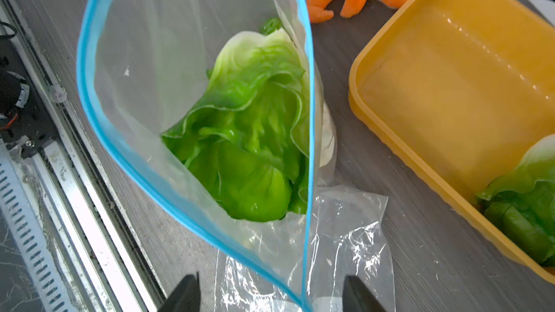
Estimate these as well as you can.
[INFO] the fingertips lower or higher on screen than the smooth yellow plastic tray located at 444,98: lower
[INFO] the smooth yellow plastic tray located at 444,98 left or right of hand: right
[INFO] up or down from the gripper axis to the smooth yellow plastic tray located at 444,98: down
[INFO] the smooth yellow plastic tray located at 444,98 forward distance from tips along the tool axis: 0.309m
